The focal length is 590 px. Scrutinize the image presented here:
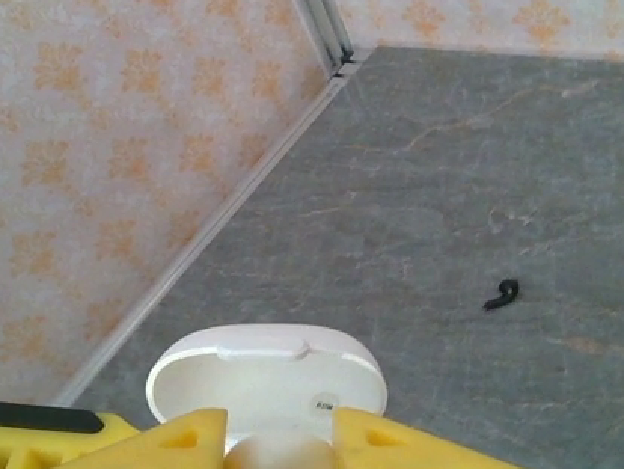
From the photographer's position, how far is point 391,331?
489mm

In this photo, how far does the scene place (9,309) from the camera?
0.588 metres

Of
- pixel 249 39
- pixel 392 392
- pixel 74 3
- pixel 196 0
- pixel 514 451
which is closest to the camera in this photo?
pixel 514 451

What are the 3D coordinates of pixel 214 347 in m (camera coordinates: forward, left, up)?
(0.111, 0.018, -0.021)

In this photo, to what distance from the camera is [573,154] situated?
53.7 cm

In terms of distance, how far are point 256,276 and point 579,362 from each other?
0.975ft

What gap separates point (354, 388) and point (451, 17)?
0.656 metres

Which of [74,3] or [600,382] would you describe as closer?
[600,382]

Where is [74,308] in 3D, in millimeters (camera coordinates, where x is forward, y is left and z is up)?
(644, 264, -82)

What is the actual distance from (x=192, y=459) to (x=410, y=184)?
533 mm

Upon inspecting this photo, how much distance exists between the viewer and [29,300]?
1.974 feet

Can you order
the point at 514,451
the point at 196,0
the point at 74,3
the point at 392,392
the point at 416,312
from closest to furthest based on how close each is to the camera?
the point at 514,451 → the point at 392,392 → the point at 416,312 → the point at 74,3 → the point at 196,0

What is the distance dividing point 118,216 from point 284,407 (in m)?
0.581

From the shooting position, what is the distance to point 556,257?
18.77 inches

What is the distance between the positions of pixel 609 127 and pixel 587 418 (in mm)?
279

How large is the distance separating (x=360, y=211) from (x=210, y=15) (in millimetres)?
299

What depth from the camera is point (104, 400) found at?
1.820 feet

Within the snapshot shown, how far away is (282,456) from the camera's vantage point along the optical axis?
0.097 metres

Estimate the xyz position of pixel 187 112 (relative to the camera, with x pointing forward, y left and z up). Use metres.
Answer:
(0.687, 0.147, 0.144)

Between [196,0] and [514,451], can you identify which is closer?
[514,451]

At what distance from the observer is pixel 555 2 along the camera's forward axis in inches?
23.51

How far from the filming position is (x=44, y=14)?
536mm

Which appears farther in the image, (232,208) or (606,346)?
(232,208)
